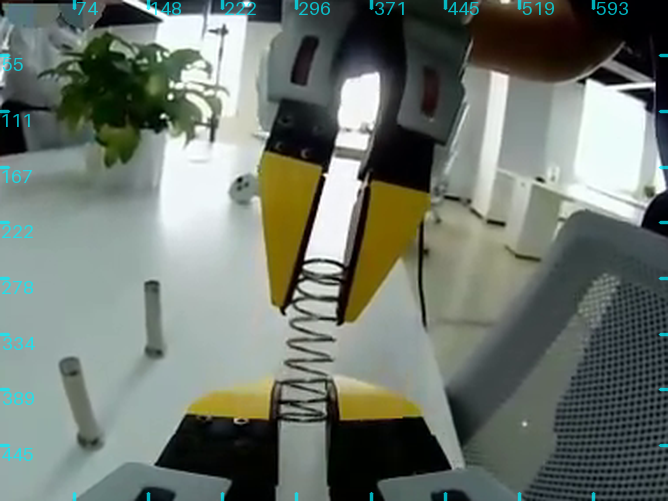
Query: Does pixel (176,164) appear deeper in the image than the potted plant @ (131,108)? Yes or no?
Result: yes
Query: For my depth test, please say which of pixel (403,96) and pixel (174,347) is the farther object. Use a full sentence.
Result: From the camera's viewpoint, the farther of pixel (403,96) and pixel (174,347) is pixel (174,347).
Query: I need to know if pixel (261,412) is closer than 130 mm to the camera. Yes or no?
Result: yes
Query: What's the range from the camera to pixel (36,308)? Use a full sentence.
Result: The z-distance from the camera to pixel (36,308) is 244 mm.
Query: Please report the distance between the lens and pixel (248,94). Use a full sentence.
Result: From the lens, pixel (248,94) is about 4355 mm away.
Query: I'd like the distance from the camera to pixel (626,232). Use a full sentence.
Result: Pixel (626,232) is at a depth of 187 mm.
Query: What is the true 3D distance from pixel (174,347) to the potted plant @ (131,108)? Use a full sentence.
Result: The potted plant @ (131,108) lies at a distance from pixel (174,347) of about 523 mm.
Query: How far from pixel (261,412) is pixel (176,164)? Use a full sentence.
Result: The actual distance between pixel (176,164) and pixel (261,412) is close to 1079 mm.
